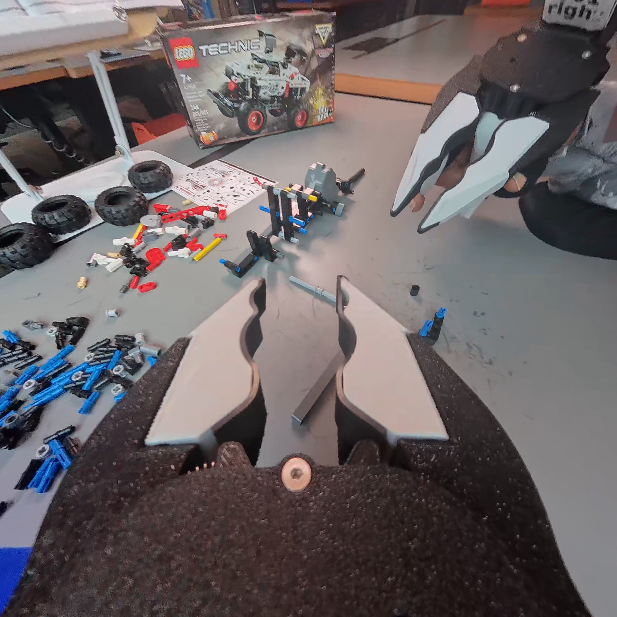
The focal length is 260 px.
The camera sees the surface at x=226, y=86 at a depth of 16 in.
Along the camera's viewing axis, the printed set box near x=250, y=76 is 16 in out.
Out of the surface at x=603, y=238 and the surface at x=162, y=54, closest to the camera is the surface at x=603, y=238.
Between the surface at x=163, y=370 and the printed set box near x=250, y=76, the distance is 20 in.
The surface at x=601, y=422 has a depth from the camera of 7 in.
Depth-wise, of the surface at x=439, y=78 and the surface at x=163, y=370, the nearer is the surface at x=163, y=370.
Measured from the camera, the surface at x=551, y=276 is 10 in away.
